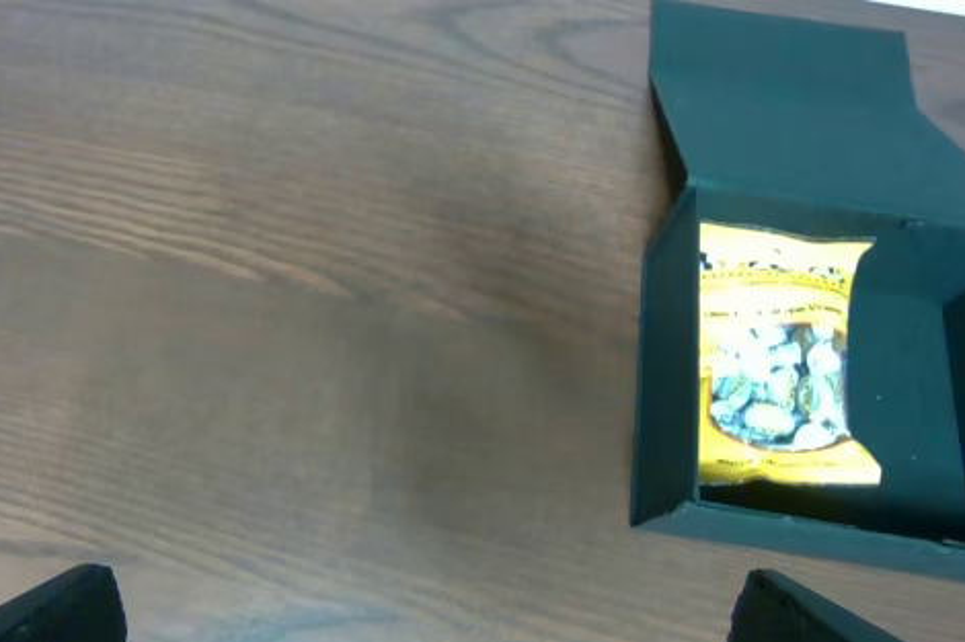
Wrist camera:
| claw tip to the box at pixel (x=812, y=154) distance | 0.436 m. |
